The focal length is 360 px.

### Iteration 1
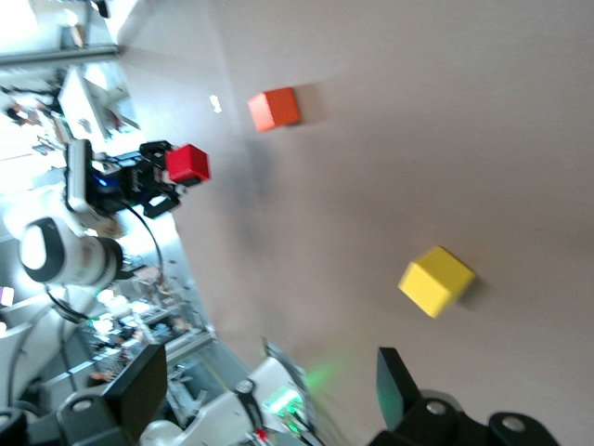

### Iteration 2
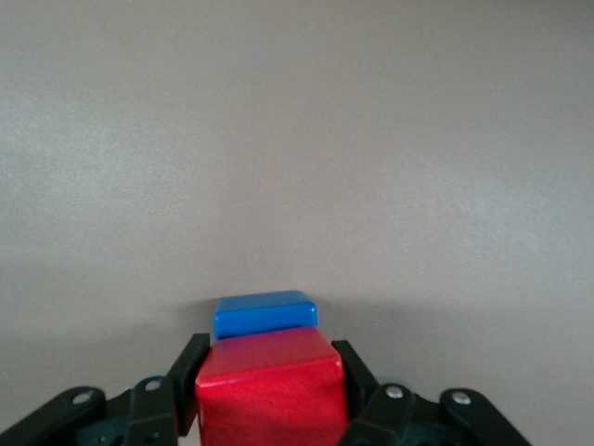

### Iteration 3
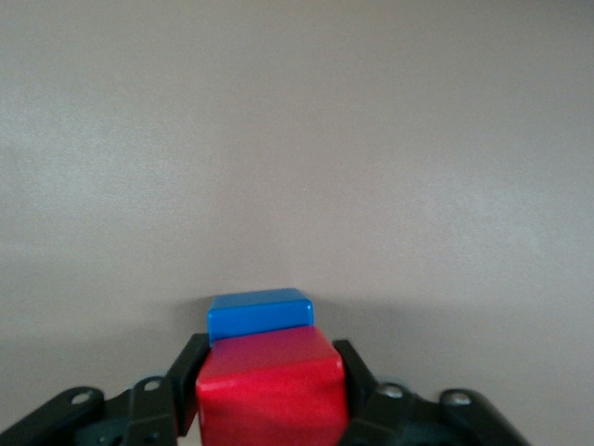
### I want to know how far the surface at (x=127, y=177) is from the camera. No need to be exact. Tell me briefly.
The depth is 8 inches.

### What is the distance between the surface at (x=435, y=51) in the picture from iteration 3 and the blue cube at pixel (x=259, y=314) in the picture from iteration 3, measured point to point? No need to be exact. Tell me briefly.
About 8 inches, straight-line.

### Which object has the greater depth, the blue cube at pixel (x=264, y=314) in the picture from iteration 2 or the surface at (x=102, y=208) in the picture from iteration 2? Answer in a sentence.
It would be the surface at (x=102, y=208) in the picture from iteration 2.

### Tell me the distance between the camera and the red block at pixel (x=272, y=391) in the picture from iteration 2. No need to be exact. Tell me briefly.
5 inches from the camera.

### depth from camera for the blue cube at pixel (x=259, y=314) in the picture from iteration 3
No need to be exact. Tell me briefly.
Depth: 7 inches.

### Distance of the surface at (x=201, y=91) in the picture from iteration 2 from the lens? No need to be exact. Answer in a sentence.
The surface at (x=201, y=91) in the picture from iteration 2 sits about 8 inches away.

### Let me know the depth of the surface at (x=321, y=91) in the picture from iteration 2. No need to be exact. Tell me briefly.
Estimated at 9 inches.

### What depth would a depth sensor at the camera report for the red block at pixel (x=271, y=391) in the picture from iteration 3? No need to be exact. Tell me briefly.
The depth is 5 inches.

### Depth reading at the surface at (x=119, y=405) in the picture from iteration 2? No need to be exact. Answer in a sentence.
The surface at (x=119, y=405) in the picture from iteration 2 sits about 4 inches away.

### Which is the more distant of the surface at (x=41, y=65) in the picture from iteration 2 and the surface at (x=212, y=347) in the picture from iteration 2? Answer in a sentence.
The surface at (x=41, y=65) in the picture from iteration 2 is the farther one.

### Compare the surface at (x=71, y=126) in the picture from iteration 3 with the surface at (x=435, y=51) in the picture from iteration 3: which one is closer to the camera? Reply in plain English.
The surface at (x=71, y=126) in the picture from iteration 3, I think.

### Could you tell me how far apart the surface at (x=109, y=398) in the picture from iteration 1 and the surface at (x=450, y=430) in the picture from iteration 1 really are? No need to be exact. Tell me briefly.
Straight line: 4 inches.

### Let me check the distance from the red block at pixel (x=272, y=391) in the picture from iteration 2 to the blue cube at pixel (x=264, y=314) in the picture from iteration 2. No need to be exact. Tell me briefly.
About 2 inches apart.

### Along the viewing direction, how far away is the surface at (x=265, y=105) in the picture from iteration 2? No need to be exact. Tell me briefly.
Its depth is about 9 inches.

